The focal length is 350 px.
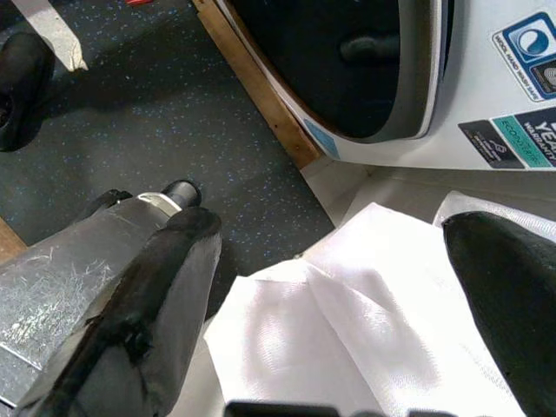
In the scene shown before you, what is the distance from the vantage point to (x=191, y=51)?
0.61 m

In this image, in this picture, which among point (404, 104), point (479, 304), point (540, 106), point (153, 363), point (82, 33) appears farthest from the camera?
point (82, 33)

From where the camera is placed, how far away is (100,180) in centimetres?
62.3

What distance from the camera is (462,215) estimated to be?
9.7cm

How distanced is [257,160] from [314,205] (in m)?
0.14

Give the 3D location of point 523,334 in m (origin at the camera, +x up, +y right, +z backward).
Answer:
(-0.027, 0.051, -0.073)

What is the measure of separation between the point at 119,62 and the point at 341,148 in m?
0.40

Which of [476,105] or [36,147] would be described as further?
[36,147]

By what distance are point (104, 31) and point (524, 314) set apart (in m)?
0.69

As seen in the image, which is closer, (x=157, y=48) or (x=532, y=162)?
(x=532, y=162)

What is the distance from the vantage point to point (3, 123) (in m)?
0.55

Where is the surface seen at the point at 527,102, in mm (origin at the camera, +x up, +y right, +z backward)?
(56, 138, -194)

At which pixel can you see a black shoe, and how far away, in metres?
[18, 78], 0.550 metres

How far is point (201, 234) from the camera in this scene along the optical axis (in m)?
0.08

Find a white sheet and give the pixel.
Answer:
[347, 321]

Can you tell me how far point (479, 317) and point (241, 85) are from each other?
60.7cm

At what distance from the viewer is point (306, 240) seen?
2.273 ft

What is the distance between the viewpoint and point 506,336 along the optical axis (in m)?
0.08

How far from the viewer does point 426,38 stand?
0.639 feet
